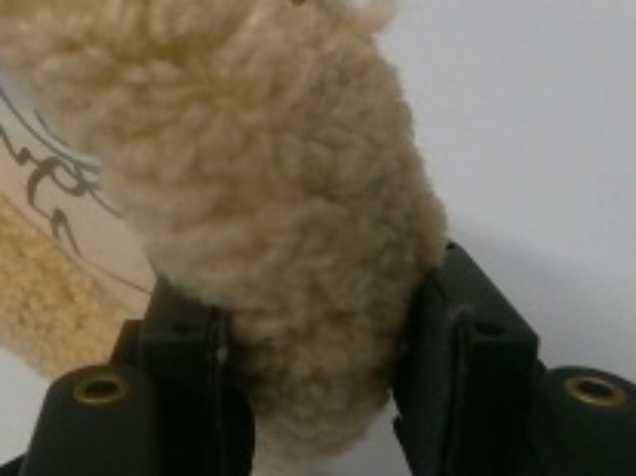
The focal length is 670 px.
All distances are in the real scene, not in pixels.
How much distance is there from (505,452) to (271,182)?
0.138 ft

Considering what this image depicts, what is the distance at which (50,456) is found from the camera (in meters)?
0.06

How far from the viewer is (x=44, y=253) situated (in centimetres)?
13.8

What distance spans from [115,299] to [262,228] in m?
0.07

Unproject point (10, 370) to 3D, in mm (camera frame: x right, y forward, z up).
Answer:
(-81, 166, -35)

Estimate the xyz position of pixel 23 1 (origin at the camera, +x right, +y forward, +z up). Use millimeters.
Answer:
(-31, 67, 25)

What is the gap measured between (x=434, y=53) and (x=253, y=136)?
0.16m

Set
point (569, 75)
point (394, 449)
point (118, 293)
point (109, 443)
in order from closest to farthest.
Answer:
point (109, 443) < point (118, 293) < point (394, 449) < point (569, 75)

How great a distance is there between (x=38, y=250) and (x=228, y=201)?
79 mm

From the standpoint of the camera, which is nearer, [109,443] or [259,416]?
[109,443]

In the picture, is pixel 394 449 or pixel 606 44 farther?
pixel 606 44

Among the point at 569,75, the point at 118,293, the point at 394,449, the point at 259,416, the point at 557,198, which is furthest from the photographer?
the point at 569,75

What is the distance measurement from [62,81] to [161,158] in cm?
1.3

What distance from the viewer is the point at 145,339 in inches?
2.96

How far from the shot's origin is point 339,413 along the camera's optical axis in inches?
3.63

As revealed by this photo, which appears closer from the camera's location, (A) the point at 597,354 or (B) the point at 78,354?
(B) the point at 78,354

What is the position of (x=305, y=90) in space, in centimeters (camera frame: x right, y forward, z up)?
(-0.2, 7.5, 1.6)

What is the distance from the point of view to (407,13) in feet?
0.78

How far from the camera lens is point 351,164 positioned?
0.08 meters

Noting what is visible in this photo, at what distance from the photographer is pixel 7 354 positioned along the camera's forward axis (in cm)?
16.9

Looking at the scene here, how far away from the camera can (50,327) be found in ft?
0.44

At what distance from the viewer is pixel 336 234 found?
3.19 inches
